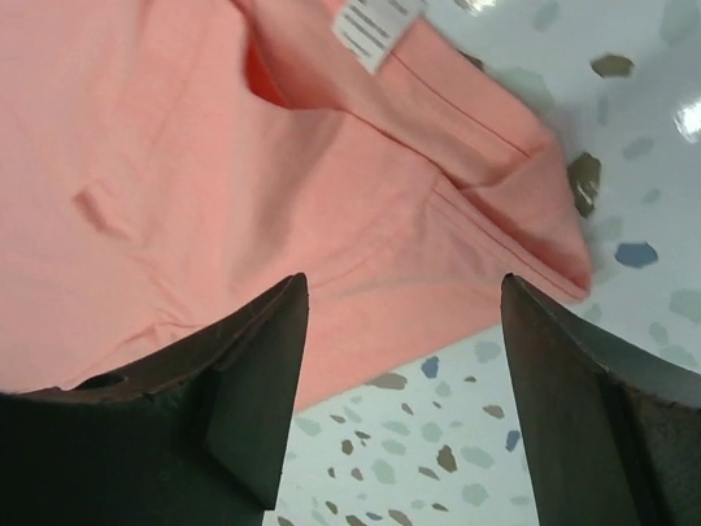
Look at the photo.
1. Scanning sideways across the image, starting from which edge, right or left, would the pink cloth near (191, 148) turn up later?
Right.
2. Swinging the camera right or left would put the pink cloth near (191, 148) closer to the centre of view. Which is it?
Left.
